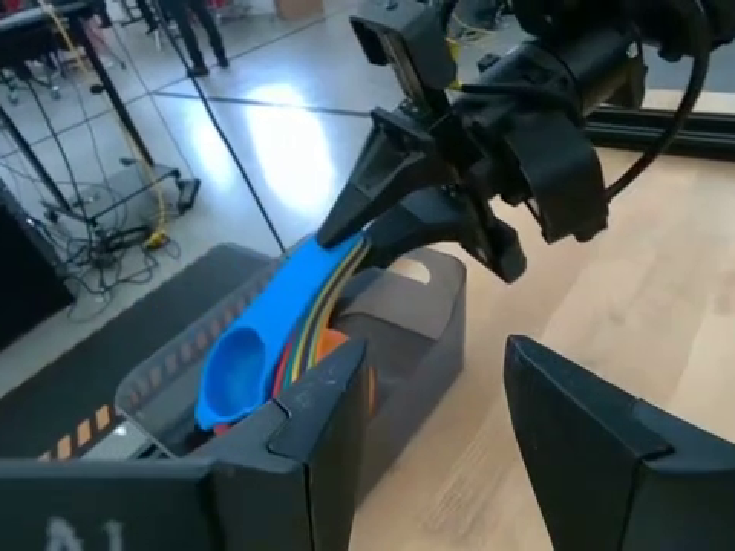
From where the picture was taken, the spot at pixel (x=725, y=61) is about 2618 mm away.
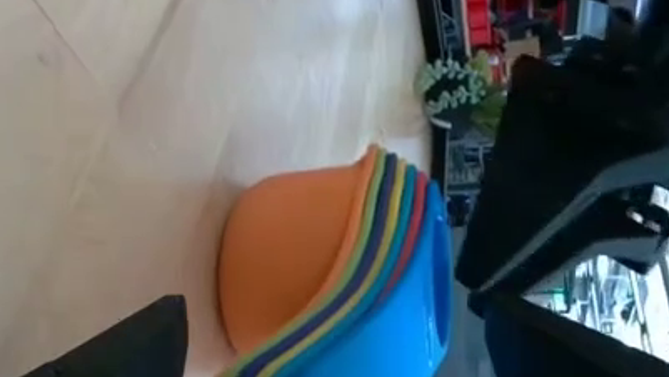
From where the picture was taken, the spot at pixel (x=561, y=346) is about 84 mm away.
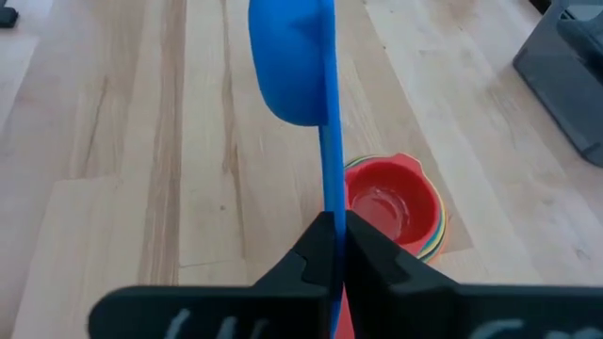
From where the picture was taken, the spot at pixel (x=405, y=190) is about 199 mm away.
